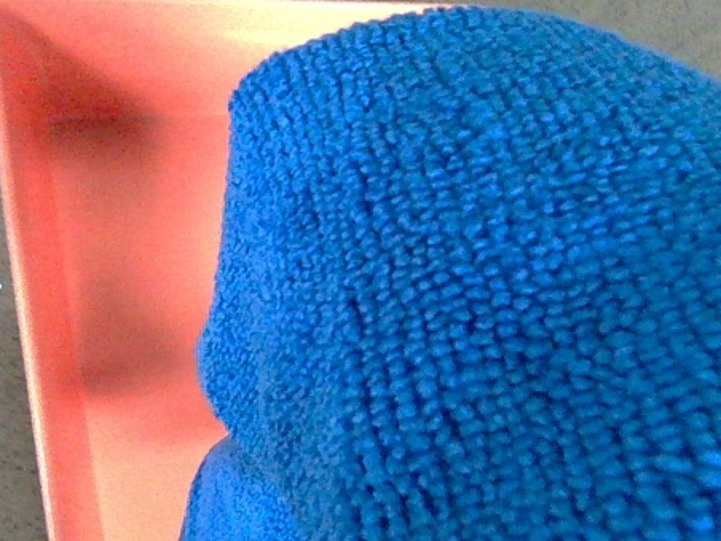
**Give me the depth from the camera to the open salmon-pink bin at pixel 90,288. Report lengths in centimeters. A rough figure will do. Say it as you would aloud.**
thirty-five centimetres

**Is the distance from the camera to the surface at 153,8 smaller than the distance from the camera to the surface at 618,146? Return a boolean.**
false

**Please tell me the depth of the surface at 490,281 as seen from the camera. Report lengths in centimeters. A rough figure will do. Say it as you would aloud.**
seven centimetres

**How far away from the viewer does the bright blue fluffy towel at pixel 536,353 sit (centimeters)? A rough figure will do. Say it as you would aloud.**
six centimetres

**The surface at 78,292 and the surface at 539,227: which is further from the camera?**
the surface at 78,292

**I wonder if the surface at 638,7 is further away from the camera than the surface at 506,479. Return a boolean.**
true

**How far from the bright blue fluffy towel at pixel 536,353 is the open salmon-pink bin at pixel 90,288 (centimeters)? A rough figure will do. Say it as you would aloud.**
thirty-three centimetres

